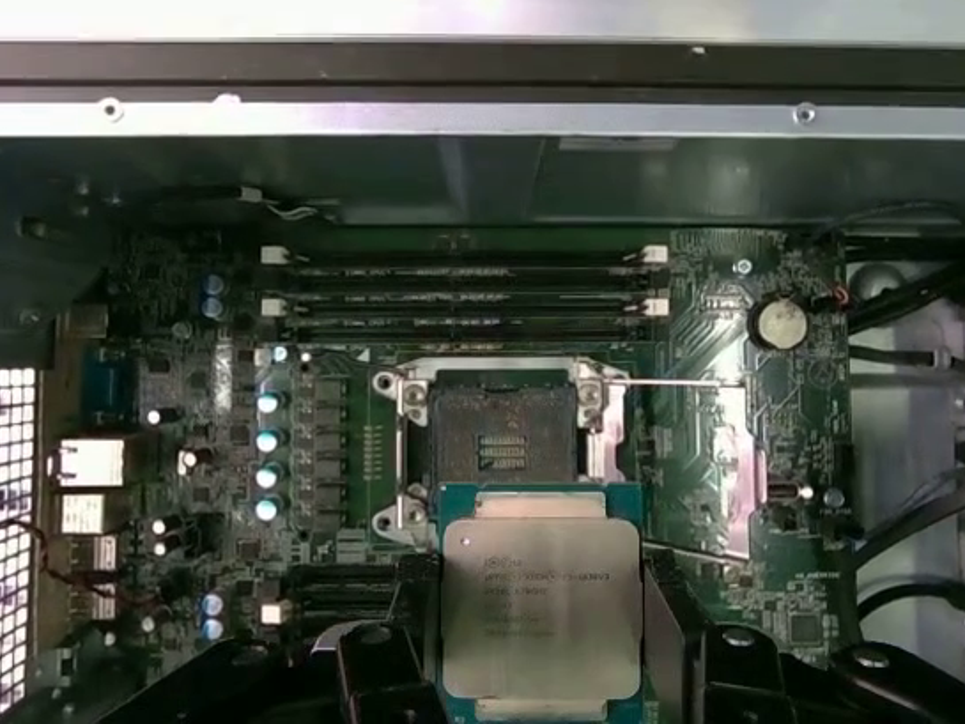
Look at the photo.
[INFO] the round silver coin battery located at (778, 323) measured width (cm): 2.2
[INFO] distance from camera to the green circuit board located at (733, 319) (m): 0.287
